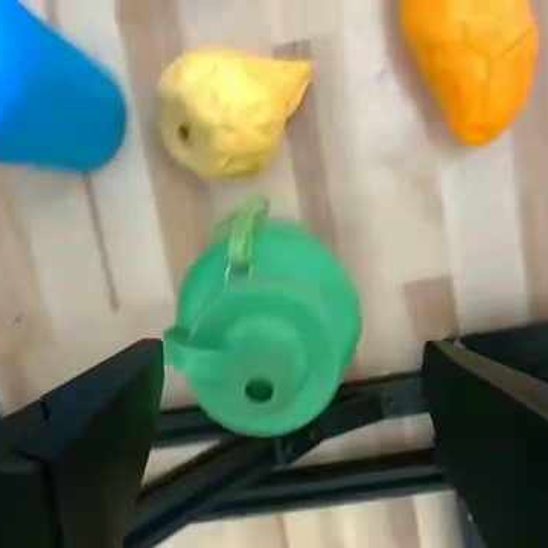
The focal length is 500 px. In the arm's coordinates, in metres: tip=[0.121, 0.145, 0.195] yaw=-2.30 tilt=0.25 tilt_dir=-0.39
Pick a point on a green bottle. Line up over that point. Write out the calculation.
Green bottle: at (267, 329)
Spot straight below the gripper: (294, 330)
Gap right in the picture ≈ -0.008 m
Gap up in the picture ≈ 0.000 m
Picture right, in the arm's axes = (cos(yaw), sin(yaw)) = (cos(-2.30), sin(-2.30)) = (-0.666, -0.746)
Picture up, in the arm's axes = (-sin(yaw), cos(yaw)) = (0.746, -0.666)
Move = gap right * picture right + gap up * picture up = -0.008 * (-0.666, -0.746) + 0.000 * (0.746, -0.666) = (0.005, 0.006) m
New position = tip + move = (0.121, 0.145) + (0.005, 0.006) = (0.126, 0.151) m
Distance to move = sqrt(0.005^2 + 0.006^2) = 0.008 m
Lined up before moving (within 0.02 m)? 0.008 < 0.02, so yes
